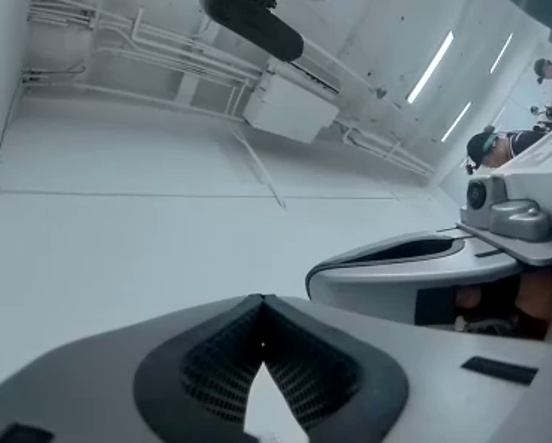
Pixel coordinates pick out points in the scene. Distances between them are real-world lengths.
**How far is the spot at pixel (192, 183) from the spot at pixel (192, 45)? Reply in plain English.**
I get 1.14 m.

**How far is the spot at pixel (276, 262) from the spot at pixel (326, 36)? Reply in plain English.**
I get 2.54 m.

**How far is the spot at pixel (364, 130) from the spot at pixel (72, 226)? Reply in plain English.**
I get 3.03 m.

**Estimate how far from the lens the spot at pixel (72, 226) is. Reply in plain English.**
0.76 m or so.

**What's the depth of the spot at pixel (192, 45) in this frame? Reply in plain English.**
Roughly 1.36 m.

**Which is the more faraway one, the spot at pixel (276, 262) or the spot at pixel (370, 117)? Reply in plain English.**
I'd go with the spot at pixel (370, 117).

